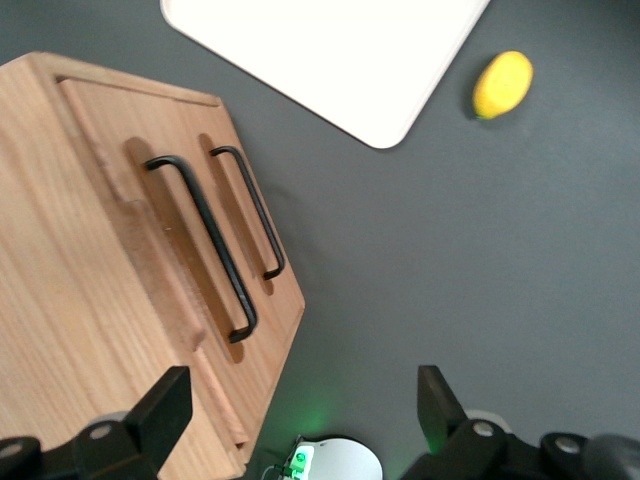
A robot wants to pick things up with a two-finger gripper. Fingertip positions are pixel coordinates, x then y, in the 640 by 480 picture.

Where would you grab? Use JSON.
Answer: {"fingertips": [[472, 74], [522, 102]]}

